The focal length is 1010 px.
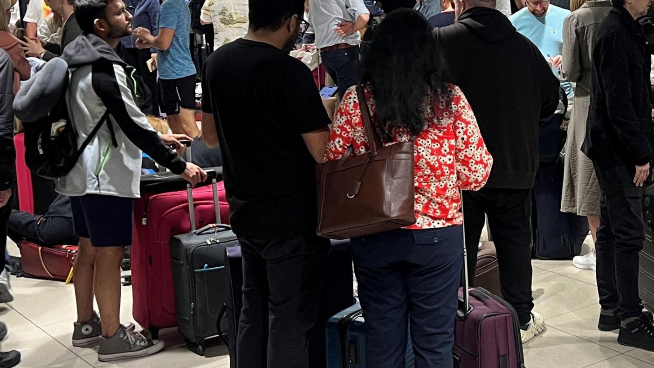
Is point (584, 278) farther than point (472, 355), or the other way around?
point (584, 278)

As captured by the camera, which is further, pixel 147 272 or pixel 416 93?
pixel 147 272

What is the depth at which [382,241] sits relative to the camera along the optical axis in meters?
3.15

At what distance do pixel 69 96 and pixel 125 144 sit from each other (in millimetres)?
310

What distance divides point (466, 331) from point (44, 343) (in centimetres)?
239

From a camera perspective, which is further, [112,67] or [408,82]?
[112,67]

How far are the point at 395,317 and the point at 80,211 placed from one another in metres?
1.96

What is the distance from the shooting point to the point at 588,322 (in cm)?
473

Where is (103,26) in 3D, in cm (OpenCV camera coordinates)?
(-95, -67, 439)

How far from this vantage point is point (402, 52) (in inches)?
122

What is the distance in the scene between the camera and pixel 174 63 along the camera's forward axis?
8744 millimetres

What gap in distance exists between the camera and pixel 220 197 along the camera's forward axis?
486 centimetres

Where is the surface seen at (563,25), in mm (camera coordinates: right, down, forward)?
(1187, -797, 5005)

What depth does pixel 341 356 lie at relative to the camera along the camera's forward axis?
141 inches

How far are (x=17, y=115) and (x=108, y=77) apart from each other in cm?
44

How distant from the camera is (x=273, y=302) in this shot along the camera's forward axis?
3.37m

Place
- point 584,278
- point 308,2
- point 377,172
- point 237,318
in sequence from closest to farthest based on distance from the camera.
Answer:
point 377,172, point 237,318, point 584,278, point 308,2

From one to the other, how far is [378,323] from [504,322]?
18.5 inches

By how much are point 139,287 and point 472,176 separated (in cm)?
213

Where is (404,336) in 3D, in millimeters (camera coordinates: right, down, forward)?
(252, 494, 3283)

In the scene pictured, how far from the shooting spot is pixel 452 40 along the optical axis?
3992 mm

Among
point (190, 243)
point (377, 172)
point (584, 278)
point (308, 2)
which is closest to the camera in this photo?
point (377, 172)

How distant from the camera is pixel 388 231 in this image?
3133mm
